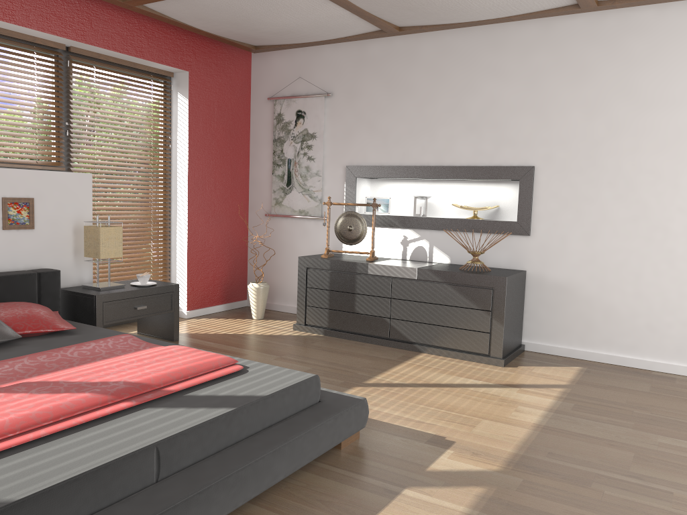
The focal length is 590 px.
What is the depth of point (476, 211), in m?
4.676
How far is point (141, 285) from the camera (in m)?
4.245
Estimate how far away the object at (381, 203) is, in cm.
516.7
